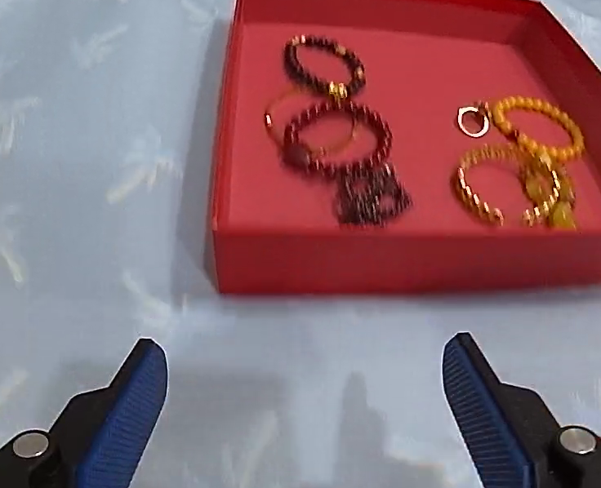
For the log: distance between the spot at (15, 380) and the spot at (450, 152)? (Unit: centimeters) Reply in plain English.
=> The real-world distance between the spot at (15, 380) and the spot at (450, 152) is approximately 25.4 centimeters.
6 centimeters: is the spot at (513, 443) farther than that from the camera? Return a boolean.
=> True
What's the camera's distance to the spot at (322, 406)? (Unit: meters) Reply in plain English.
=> The spot at (322, 406) has a depth from the camera of 0.183 meters.
